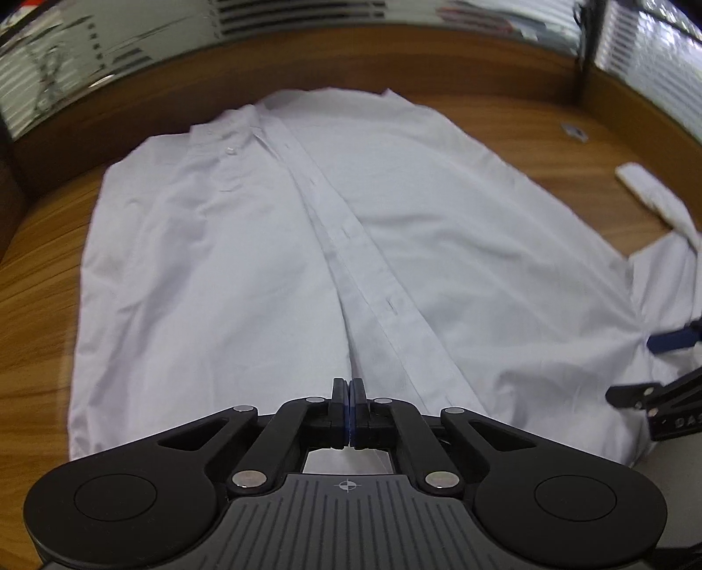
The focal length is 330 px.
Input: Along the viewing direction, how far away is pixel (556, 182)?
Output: Maybe 13.7 in.
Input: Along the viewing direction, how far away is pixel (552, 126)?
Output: Maybe 18.3 in.
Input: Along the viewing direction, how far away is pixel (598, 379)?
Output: Maybe 7.7 in.
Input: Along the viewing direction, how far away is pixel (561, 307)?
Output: Maybe 9.3 in.
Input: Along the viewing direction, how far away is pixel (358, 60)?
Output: Maybe 16.2 in.
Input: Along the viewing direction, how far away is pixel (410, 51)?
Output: Maybe 16.3 in.
